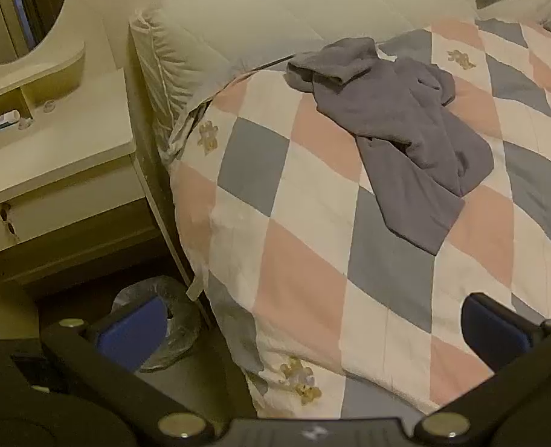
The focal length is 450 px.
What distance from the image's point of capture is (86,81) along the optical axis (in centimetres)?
102.0

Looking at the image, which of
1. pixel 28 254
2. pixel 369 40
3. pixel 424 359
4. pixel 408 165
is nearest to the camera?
pixel 424 359

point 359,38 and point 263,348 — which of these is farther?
point 359,38

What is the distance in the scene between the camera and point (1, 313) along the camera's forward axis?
1.130 m

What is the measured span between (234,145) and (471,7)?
759mm

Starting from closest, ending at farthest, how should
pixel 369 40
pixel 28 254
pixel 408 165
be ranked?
pixel 408 165 < pixel 369 40 < pixel 28 254

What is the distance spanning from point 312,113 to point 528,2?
0.824 meters

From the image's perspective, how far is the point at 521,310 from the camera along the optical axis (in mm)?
554

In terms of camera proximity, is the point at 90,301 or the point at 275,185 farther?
the point at 90,301

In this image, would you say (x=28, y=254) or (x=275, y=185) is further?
(x=28, y=254)

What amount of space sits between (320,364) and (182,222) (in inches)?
14.57

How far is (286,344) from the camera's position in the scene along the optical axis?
0.584m

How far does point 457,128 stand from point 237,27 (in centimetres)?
51.1

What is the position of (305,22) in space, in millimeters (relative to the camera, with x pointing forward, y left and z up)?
(932, -61, 447)

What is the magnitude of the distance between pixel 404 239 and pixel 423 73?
0.386 metres

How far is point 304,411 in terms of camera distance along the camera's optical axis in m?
0.524

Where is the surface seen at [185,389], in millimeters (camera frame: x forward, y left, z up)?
(1171, 254, -460)

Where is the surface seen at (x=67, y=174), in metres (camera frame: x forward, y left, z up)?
(0.803, 0.402, 0.088)

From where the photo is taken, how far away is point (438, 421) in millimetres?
61

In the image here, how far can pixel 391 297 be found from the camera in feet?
1.960

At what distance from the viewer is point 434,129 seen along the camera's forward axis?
2.332 feet

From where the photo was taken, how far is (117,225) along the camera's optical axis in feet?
4.078

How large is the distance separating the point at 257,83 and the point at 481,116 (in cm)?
43.5
